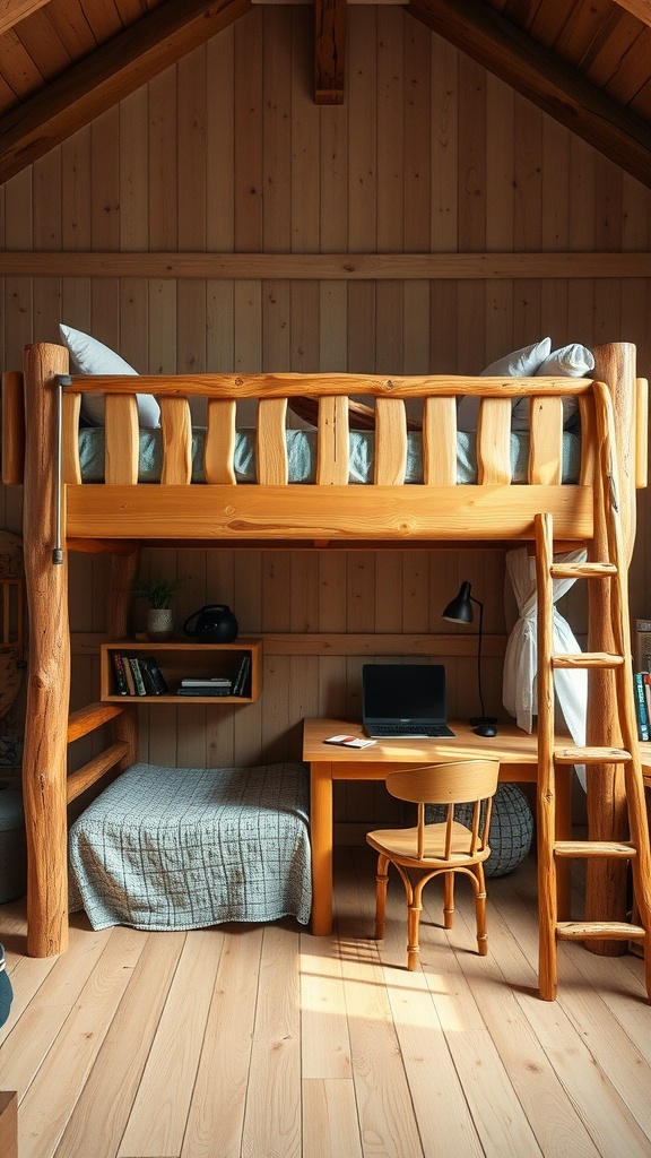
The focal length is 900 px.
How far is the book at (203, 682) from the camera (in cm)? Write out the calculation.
Edge pixels: (181, 682), (231, 683)
Physical span ≈ 20.5 cm
Span in the image = √((231 − 181)² + (683 − 682)²) = 50 px
Depth = focal length × physical span ÷ span in the image = 900 × 20.5 ÷ 50 = 369.0 cm
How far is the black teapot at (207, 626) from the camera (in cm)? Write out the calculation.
Edge pixels: (182, 626), (238, 626)
Physical span ≈ 22.9 cm
Span in the image = 238 − 182 = 56 px
Depth = focal length × physical span ÷ span in the image = 900 × 22.9 ÷ 56 = 368.0 cm
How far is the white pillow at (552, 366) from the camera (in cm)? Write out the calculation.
Edge pixels: (580, 344), (527, 432)
Physical span ≈ 32.6 cm
Span in the image = √((580 − 527)² + (432 − 344)²) = 103 px
Depth = focal length × physical span ÷ span in the image = 900 × 32.6 ÷ 103 = 284.9 cm
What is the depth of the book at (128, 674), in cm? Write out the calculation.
Edge pixels: (125, 656), (132, 697)
Physical span ≈ 16.6 cm
Span in the image = √((132 − 125)² + (697 − 656)²) = 42 px
Depth = focal length × physical span ÷ span in the image = 900 × 16.6 ÷ 42 = 355.7 cm
